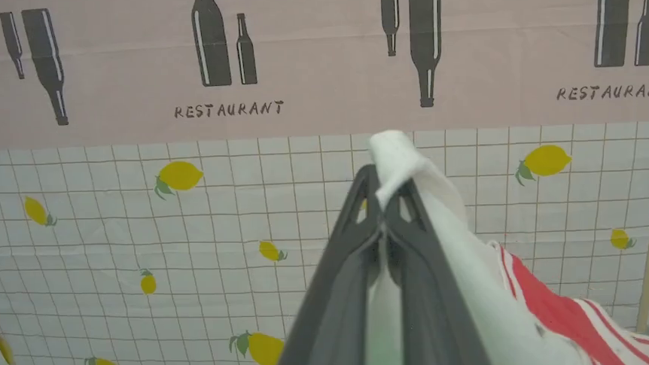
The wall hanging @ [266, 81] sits 0.56 metres from the camera.
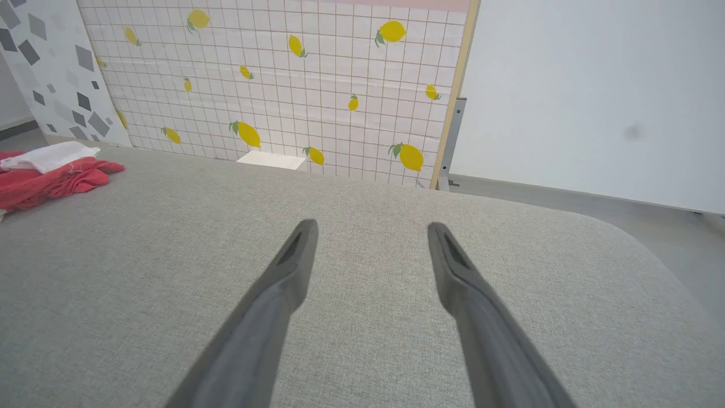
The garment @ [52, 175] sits 0.34 metres from the camera.
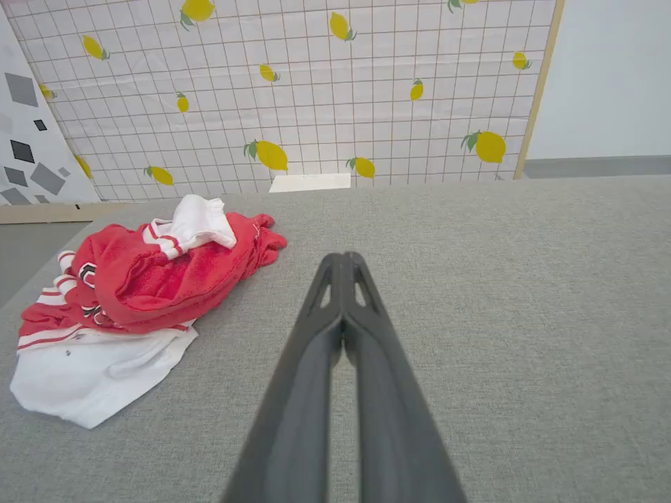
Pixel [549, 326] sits 0.25 metres from the camera.
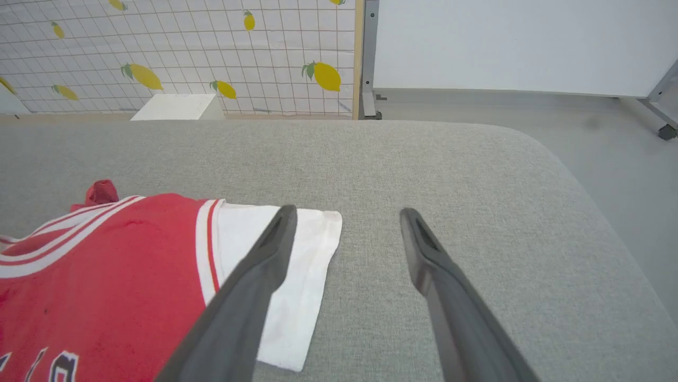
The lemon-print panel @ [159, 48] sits 0.75 metres from the camera.
